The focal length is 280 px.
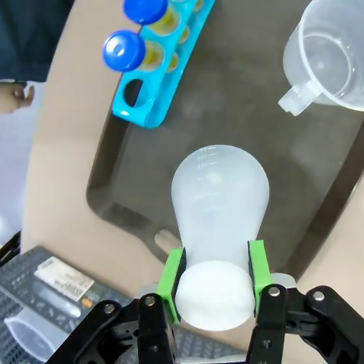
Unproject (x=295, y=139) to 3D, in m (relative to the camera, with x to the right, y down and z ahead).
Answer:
(0.126, -0.047, 0.287)

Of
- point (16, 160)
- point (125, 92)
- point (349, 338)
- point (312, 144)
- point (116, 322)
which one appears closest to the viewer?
point (349, 338)

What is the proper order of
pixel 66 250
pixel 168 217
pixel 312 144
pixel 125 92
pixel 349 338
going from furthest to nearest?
pixel 66 250, pixel 168 217, pixel 312 144, pixel 125 92, pixel 349 338

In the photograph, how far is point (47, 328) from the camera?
0.332m

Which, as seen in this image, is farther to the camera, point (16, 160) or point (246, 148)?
point (16, 160)

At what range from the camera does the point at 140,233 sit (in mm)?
341

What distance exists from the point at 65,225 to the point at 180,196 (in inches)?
10.98

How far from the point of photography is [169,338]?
8.6 cm

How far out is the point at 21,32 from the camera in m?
0.329

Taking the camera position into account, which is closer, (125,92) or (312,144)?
(125,92)

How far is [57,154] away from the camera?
36.6 cm

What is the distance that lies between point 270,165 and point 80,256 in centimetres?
31.5

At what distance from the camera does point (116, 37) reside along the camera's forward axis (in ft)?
0.620

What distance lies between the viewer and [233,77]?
28.4cm

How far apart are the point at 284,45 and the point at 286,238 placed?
0.228 metres

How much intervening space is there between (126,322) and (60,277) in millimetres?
331

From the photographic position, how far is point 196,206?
171mm

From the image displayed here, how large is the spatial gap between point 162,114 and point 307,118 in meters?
0.161

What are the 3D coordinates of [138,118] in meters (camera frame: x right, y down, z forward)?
(-0.043, -0.062, 0.265)

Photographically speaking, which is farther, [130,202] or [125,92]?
[130,202]

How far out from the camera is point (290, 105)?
0.640ft

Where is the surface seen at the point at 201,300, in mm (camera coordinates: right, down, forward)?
(8, 52, 113)

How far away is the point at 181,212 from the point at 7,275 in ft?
1.021
